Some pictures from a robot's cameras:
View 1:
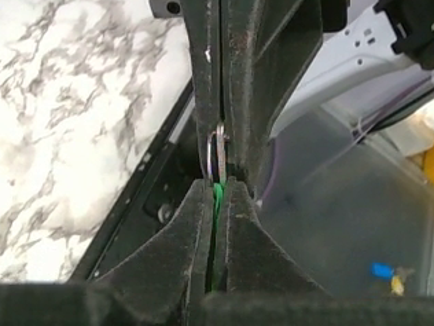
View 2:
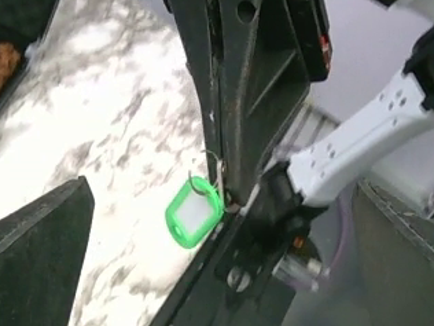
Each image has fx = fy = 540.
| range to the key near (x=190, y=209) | 237 millimeters. |
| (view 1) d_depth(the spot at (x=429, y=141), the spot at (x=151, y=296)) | 903 millimeters. |
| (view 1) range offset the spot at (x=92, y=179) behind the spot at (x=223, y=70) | 501 millimeters. |
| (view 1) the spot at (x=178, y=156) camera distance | 722 millimeters. |
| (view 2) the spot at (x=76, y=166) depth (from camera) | 731 millimeters. |
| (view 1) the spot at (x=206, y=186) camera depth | 139 millimeters. |
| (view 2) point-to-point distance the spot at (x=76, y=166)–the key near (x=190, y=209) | 524 millimeters. |
